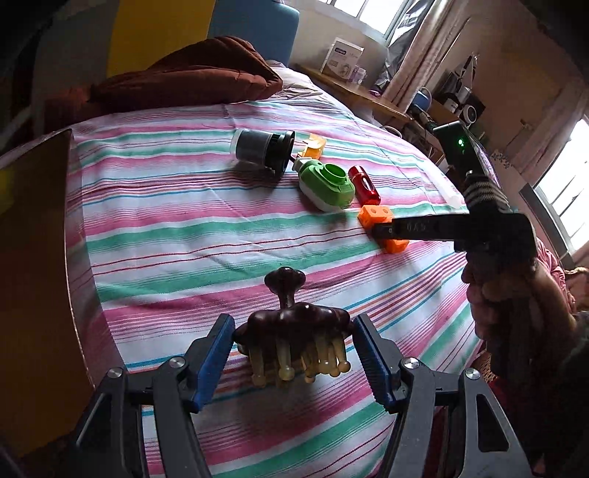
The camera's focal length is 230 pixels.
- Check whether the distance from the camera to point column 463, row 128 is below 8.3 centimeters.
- no
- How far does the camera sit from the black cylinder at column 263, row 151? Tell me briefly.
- The camera is 22 centimeters from the black cylinder at column 263, row 151.
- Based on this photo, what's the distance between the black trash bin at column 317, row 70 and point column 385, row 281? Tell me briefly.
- I can't answer that: there isn't a black trash bin in the photo.
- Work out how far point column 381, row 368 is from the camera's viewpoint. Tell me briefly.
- Its depth is about 7 centimeters.
